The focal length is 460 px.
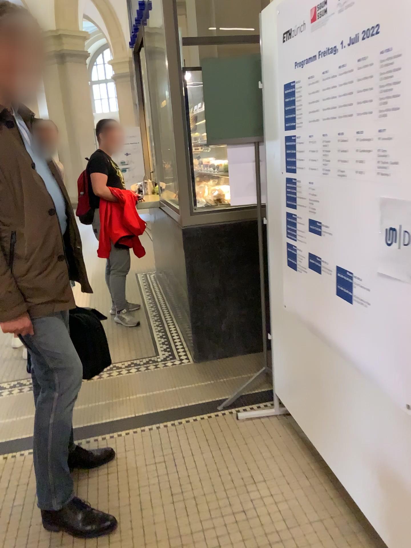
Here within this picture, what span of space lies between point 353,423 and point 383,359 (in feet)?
1.20

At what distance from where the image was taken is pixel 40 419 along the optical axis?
175 cm

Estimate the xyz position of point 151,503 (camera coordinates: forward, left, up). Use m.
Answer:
(1.90, 0.23, -0.96)

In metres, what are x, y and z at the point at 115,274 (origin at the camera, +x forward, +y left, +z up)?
(3.90, 0.77, -0.01)

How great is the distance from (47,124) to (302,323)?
131 centimetres

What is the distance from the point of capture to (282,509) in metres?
1.81

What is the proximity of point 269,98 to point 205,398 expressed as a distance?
5.41 feet

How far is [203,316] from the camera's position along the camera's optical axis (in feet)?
9.96

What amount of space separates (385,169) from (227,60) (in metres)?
1.32

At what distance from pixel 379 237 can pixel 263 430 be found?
1392 mm

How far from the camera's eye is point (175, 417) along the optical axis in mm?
2496

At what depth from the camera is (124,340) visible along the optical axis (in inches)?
144

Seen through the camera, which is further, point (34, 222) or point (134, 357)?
point (134, 357)

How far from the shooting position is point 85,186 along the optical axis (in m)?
3.88

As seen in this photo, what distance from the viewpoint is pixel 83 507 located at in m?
1.81

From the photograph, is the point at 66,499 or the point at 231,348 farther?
the point at 231,348

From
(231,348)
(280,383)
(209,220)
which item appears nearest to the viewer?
(280,383)

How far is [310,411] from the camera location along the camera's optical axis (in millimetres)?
1940

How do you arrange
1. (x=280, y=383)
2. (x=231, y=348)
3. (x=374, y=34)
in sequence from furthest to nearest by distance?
(x=231, y=348)
(x=280, y=383)
(x=374, y=34)

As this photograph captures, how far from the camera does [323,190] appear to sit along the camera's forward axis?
156cm

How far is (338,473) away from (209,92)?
180 cm

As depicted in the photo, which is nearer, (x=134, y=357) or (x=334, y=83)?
(x=334, y=83)

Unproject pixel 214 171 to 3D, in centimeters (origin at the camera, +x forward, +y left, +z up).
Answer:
(332, -6, 74)
